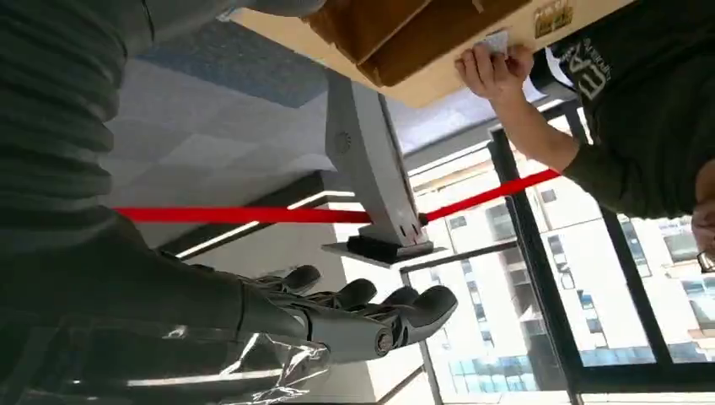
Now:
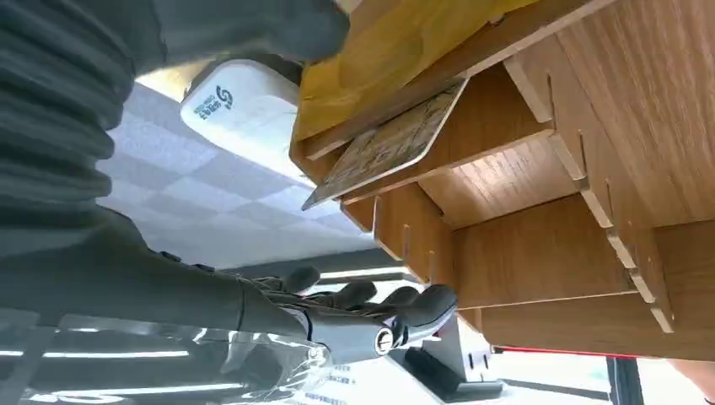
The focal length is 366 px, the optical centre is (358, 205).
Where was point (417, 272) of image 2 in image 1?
[315, 30]
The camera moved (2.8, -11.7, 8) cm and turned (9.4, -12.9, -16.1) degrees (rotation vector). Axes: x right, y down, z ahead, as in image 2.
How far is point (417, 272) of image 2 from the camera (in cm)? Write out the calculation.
Match in image 1: (315, 30)
Lens distortion: small
Without the rotation = (315, 30) rotated by (-9.4, 12.9, 16.1) degrees = (437, 103)
Disparity in y = 103 - 272 = -169 px
Pixels from centre = 103 - 205 = -102 px
Depth = (focal length * move down - pixels from centre * move ahead) / disparity = (366 * (-11.7) - (-102) * 8) / (-169) = (-4282.2 - (-816)) / (-169) = -3466.2 / (-169) = 20.5 cm
